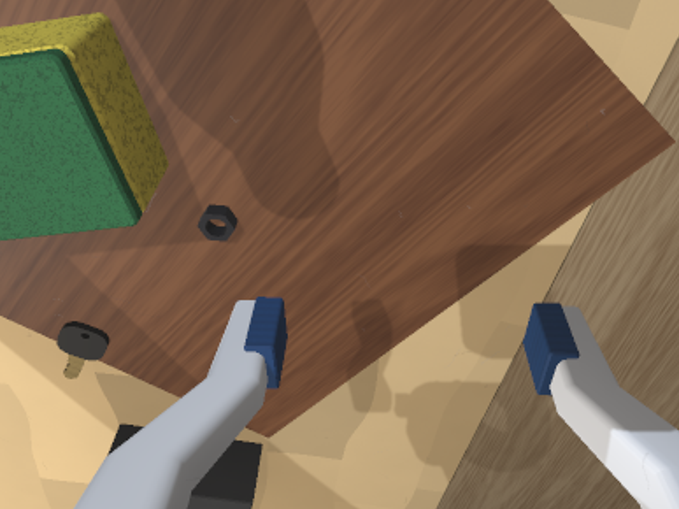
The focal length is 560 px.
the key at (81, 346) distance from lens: 277 mm
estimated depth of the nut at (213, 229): 227 mm
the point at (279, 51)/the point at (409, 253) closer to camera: the point at (279, 51)
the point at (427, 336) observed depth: 269 mm
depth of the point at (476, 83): 186 mm
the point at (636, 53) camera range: 178 mm
